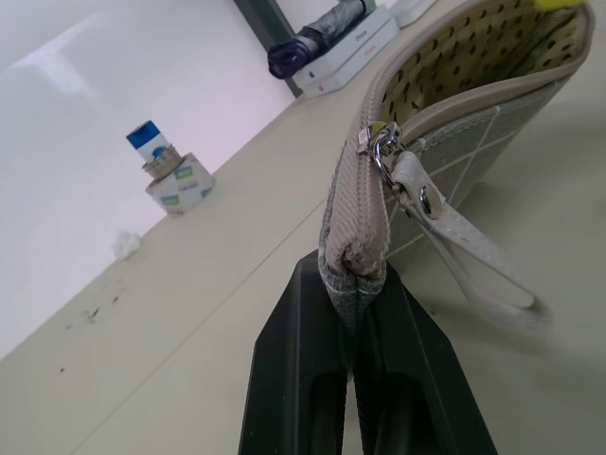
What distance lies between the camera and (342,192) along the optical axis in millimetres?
73

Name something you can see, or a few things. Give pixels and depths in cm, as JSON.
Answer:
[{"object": "grid pouch", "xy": [454, 142], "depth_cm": 11.3}]

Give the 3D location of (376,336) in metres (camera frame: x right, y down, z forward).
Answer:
(0.012, 0.018, 0.063)

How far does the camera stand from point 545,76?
125mm

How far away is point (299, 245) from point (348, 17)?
1.560ft

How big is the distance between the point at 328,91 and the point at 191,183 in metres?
0.252

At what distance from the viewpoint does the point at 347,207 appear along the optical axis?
0.069m

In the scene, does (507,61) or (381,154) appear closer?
(381,154)

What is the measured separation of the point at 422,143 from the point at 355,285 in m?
0.051

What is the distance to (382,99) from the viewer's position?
0.331 ft

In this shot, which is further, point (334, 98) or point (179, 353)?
point (334, 98)

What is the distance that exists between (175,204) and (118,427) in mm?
353

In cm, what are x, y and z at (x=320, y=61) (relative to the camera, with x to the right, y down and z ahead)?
(2.5, -24.7, 54.7)

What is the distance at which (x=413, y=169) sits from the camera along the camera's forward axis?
7.6cm

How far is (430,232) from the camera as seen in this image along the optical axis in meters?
0.084

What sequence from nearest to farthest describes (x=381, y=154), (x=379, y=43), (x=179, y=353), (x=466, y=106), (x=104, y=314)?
(x=381, y=154), (x=466, y=106), (x=179, y=353), (x=104, y=314), (x=379, y=43)

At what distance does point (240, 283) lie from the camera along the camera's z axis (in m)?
0.292

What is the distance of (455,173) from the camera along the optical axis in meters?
0.135
